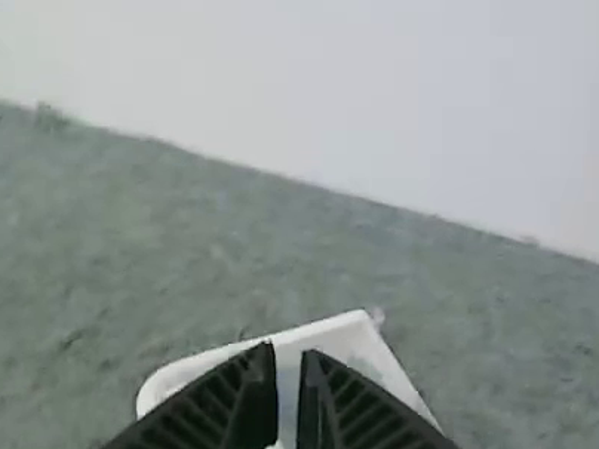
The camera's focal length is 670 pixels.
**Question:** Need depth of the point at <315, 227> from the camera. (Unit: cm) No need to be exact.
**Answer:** Approx. 49 centimetres.

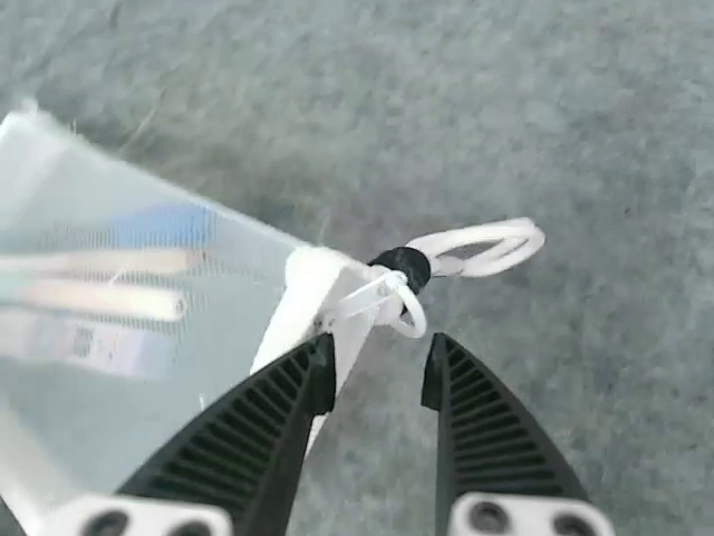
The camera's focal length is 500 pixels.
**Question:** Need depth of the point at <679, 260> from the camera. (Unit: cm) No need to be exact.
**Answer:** Approx. 24 centimetres.

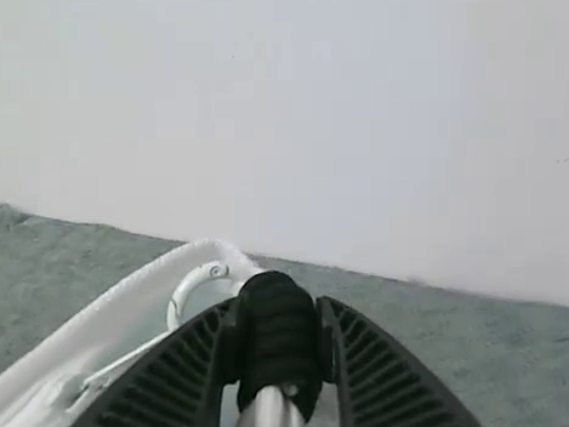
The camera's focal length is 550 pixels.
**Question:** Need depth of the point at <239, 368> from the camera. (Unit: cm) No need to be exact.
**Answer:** Approx. 12 centimetres.

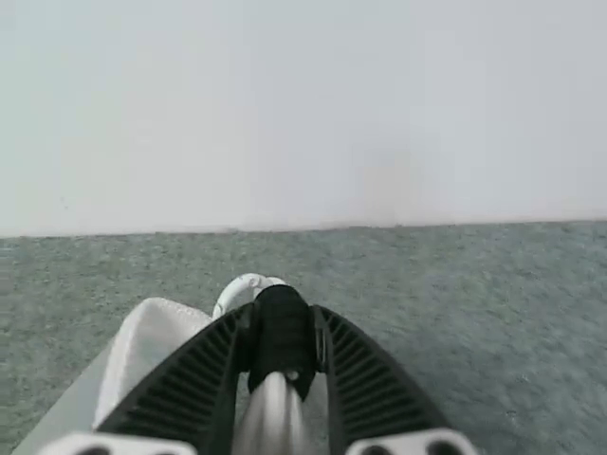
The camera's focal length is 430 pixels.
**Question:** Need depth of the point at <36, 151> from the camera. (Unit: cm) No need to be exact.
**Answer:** Approx. 40 centimetres.

